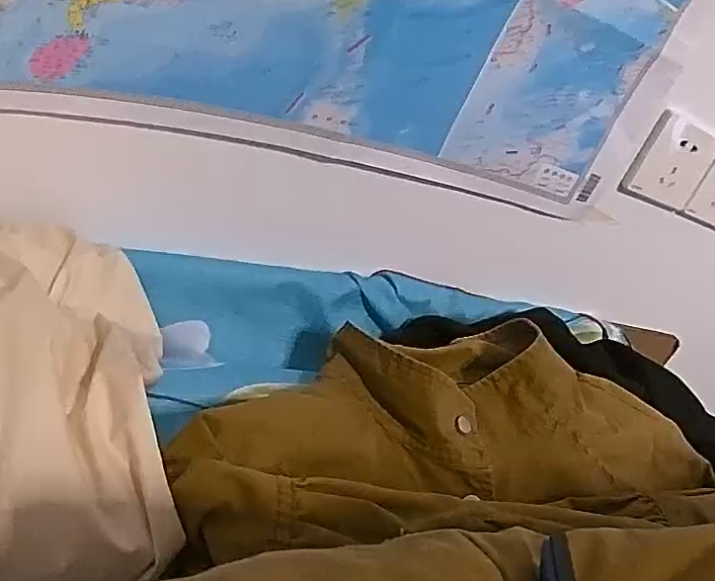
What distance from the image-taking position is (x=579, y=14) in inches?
15.09

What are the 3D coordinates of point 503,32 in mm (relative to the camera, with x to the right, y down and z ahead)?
(89, -179, 382)

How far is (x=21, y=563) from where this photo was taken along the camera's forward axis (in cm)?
18.5

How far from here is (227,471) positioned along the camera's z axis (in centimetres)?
24.5

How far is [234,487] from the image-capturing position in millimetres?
241

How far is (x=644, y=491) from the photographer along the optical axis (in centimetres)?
37.2

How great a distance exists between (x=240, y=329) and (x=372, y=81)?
0.636ft

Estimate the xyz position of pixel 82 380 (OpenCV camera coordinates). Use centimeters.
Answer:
(-12.4, 3.4, 24.9)

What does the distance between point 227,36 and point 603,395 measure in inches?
14.09

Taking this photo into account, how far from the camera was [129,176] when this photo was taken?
0.38m

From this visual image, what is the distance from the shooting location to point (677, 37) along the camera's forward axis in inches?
16.06

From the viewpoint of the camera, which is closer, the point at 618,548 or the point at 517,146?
the point at 618,548

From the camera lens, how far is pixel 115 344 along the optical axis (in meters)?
0.28

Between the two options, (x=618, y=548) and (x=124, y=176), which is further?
(x=124, y=176)

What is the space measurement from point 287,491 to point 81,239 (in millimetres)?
208

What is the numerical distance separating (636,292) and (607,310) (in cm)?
3.7
